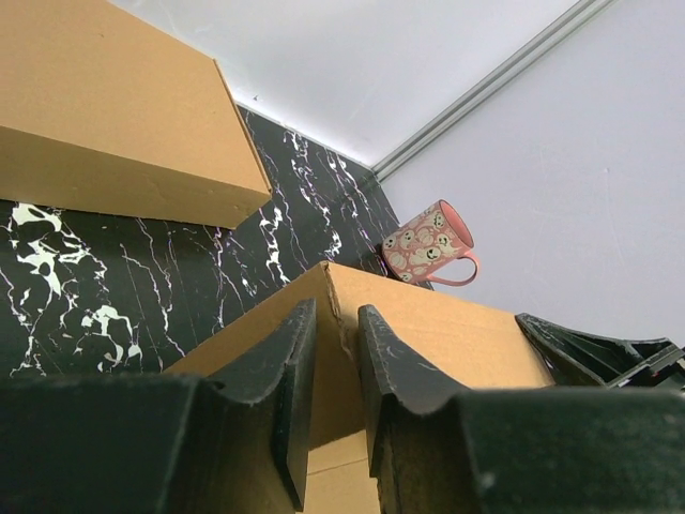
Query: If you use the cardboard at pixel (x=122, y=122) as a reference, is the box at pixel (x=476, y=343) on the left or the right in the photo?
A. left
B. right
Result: B
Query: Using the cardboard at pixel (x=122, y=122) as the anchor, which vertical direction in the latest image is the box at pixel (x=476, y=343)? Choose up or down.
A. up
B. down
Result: B
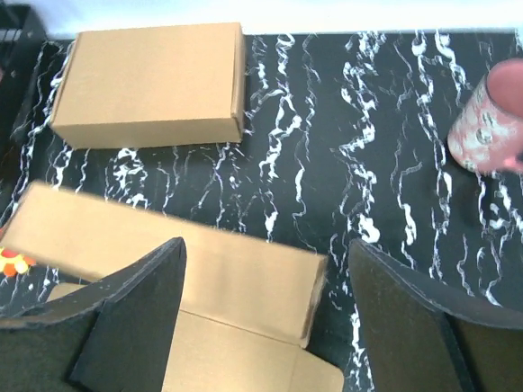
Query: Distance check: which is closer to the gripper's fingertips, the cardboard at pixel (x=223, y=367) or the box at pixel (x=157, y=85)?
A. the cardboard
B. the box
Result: A
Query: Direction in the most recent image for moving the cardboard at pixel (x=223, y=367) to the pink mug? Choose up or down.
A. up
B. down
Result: A
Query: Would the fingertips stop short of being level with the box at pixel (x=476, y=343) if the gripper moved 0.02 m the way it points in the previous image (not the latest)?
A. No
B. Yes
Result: B
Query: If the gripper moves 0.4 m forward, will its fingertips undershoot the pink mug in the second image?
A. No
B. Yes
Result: A
